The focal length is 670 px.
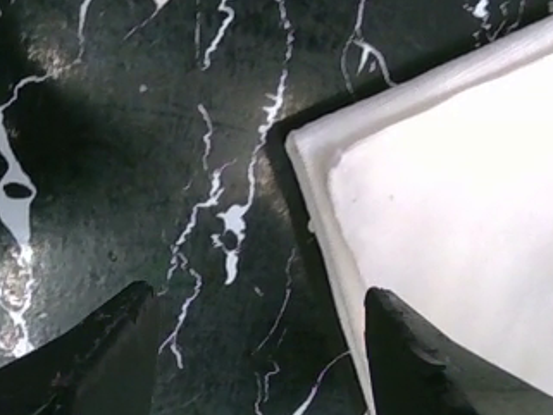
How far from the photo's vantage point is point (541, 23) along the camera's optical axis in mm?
248

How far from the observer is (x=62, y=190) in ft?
0.603

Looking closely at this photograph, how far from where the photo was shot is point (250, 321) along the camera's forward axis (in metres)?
0.227

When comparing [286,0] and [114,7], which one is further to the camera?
[286,0]

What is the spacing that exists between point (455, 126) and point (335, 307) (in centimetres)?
7.7

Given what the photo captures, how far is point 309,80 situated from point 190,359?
3.86 inches

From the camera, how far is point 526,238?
27.5 cm

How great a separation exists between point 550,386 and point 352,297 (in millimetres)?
152

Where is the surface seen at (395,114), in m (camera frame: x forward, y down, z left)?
(0.218, -0.030, -0.038)

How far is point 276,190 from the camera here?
8.56 inches

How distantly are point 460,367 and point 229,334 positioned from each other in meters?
0.135

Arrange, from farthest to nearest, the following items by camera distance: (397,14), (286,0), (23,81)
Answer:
(397,14)
(286,0)
(23,81)

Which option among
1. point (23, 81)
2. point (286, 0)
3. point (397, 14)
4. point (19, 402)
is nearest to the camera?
point (19, 402)

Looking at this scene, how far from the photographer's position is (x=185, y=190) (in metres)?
0.202

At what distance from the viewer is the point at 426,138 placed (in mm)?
222

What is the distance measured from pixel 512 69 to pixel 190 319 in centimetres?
14.1

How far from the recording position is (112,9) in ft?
0.581

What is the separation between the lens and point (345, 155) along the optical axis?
0.668ft

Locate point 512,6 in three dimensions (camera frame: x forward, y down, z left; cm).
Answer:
(24.6, -7.4, -8.6)

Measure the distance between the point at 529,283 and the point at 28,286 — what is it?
0.203 meters

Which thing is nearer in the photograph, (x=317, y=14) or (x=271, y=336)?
(x=317, y=14)

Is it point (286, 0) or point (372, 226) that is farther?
point (372, 226)

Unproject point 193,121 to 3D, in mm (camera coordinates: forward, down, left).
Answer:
(197, -25, 24)
